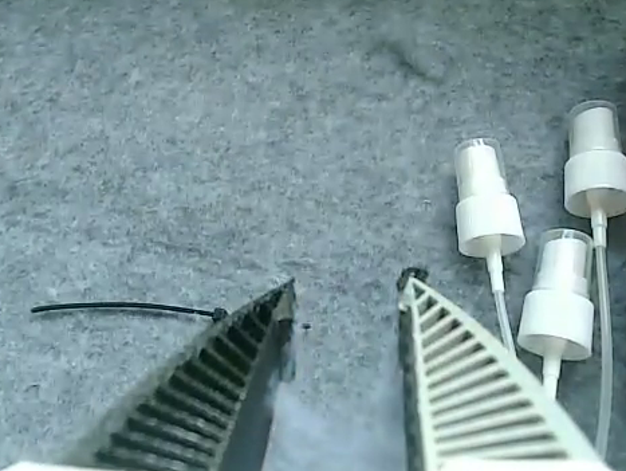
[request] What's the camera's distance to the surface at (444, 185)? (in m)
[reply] About 0.241 m
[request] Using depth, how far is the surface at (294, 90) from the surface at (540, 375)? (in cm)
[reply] About 15.3 cm
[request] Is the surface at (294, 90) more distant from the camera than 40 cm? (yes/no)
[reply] No
